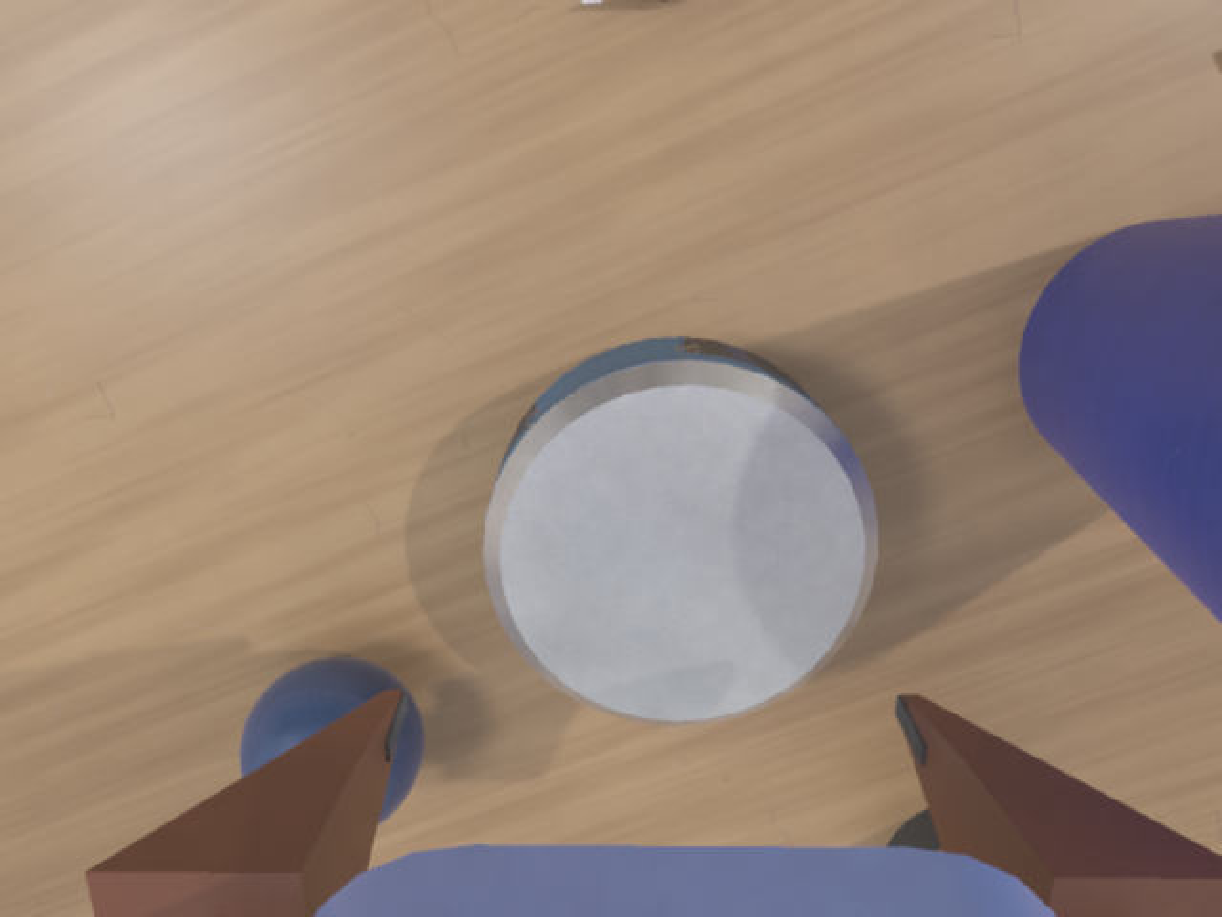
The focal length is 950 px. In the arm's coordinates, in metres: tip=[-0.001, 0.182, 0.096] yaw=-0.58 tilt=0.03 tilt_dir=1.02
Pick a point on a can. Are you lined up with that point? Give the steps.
Can: at (678, 533)
Where the gripper would land: (644, 610)
Error right in the picture ≈ 0.007 m
Error up in the picture ≈ 0.017 m
Picture right, in the arm's axes = (cos(yaw), sin(yaw)) = (cos(-0.58), sin(-0.58)) = (0.836, -0.548)
Picture up, in the arm's axes = (-sin(yaw), cos(yaw)) = (0.548, 0.836)
Move = error right × picture right + error up × picture up = 0.007 × (0.836, -0.548) + 0.017 × (0.548, 0.836) = (0.015, 0.010) m
Goal = tip + move = (-0.001, 0.182) + (0.015, 0.010) = (0.014, 0.192) m
Length of the move = √(0.015² + 0.010²) = 0.018 m
Lined up (within 0.02 m)? 0.018 < 0.02, so yes
